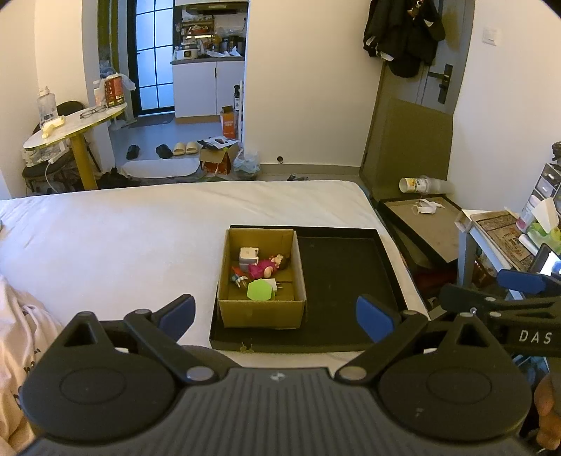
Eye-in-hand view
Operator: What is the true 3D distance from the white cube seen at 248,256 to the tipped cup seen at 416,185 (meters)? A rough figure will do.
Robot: 0.76
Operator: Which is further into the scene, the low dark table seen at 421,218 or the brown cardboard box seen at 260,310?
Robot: low dark table
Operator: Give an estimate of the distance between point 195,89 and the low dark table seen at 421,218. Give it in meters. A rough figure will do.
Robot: 2.57
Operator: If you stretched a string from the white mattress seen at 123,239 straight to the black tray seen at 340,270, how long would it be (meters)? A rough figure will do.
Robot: 0.60
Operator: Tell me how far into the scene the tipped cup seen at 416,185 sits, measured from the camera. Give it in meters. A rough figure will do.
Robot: 0.93
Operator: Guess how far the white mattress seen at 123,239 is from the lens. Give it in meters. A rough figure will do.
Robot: 0.66
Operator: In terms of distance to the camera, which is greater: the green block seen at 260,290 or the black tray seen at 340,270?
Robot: black tray
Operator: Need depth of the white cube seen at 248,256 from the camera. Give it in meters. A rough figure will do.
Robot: 0.57
